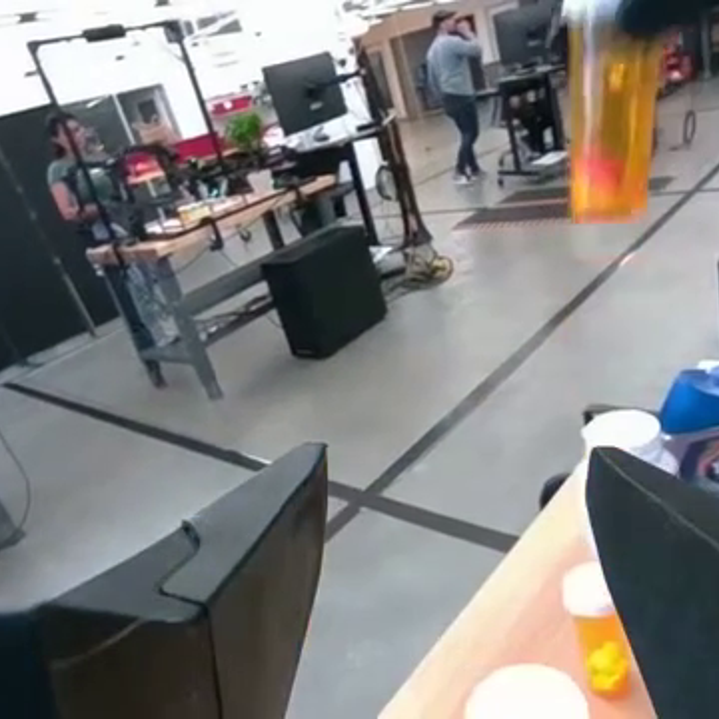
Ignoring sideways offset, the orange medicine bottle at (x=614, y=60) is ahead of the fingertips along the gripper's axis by 0.098 metres.
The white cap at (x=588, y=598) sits 0.206 metres from the gripper's fingertips.
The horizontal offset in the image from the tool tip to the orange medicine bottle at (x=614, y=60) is 0.045 metres to the right.
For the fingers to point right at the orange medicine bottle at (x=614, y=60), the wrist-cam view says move up.
